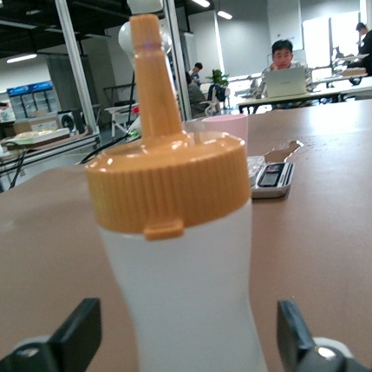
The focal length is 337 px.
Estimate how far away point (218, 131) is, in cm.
52.6
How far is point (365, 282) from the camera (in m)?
0.282
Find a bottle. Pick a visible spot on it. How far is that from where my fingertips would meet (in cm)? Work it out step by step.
Where the fingertips would meet: pixel (191, 310), depth ≈ 16.4 cm
Bottle: pixel (186, 300), depth ≈ 11.3 cm
Forward = object depth - fingertip depth = 11.3 - 16.4 = -5.1 cm
Right of the fingertips ≈ 0.2 cm
Down from the fingertips ≈ -2.2 cm
Total distance = √(forward² + right² + down²) = √((-5.1)² + 0.2² + (-2.2)²) = 5.6 cm
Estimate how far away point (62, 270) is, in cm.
38.3
